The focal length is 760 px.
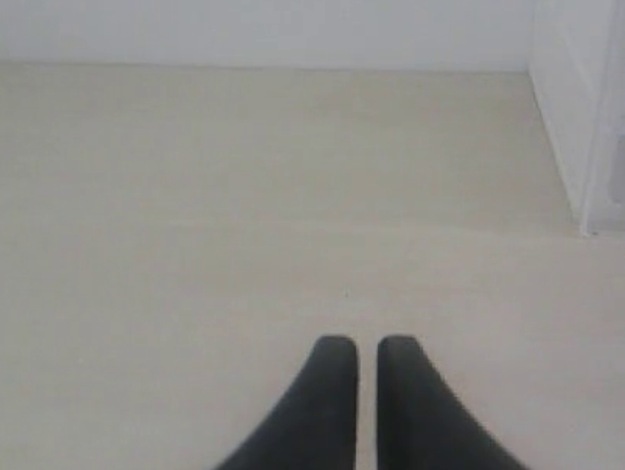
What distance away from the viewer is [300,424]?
0.089 m

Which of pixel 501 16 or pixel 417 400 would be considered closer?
pixel 417 400

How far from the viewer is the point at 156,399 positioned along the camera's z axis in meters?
0.369

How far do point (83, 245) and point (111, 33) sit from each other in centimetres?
29.1

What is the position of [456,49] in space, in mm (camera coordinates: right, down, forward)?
(126, -163, 659)

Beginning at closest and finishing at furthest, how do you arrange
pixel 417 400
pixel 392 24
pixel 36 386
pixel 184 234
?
pixel 417 400, pixel 36 386, pixel 184 234, pixel 392 24

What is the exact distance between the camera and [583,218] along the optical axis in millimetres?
458

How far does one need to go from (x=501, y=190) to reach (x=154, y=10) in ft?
1.168

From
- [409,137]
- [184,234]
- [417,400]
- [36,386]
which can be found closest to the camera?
[417,400]

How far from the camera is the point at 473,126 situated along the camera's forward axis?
58.4cm

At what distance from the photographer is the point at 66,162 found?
0.565 meters

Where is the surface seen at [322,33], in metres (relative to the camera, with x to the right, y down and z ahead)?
(0.009, -0.177, 0.668)

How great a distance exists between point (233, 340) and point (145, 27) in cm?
39.0

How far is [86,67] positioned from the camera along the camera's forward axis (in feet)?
2.331

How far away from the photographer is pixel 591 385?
358 mm

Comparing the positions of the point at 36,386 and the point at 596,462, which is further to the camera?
the point at 36,386

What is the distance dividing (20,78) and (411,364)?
666mm

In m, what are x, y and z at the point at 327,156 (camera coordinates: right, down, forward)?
(0.011, -0.057, 0.555)

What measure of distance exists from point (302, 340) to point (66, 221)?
0.631 feet

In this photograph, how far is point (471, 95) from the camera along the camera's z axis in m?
0.631

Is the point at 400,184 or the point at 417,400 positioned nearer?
the point at 417,400

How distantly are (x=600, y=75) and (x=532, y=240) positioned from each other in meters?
0.105

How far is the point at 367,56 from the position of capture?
67.5 cm
